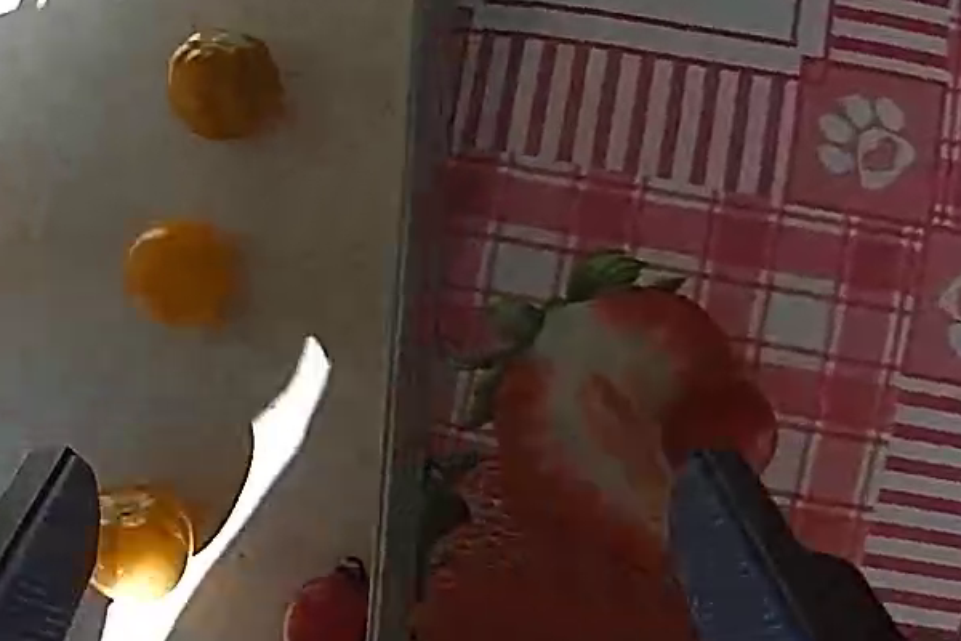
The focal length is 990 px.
The horizontal direction the red tomato near column 329, row 616 must move in the image to reach the yellow-orange tomato near column 178, row 268 is left.
The way the yellow-orange tomato near column 178, row 268 must go, vertically in the frame, to land at the red tomato near column 329, row 616 is down.
